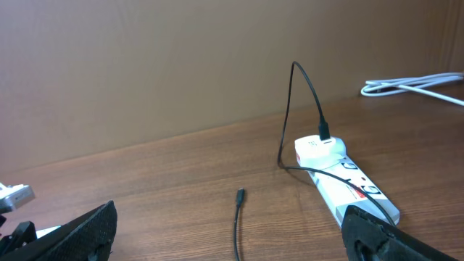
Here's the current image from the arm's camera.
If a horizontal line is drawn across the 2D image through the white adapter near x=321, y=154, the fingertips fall below it.
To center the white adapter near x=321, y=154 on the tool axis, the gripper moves 12.8 cm to the right and 9.9 cm down.
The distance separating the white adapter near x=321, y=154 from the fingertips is 27.1 cm.
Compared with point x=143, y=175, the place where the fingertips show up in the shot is lower.
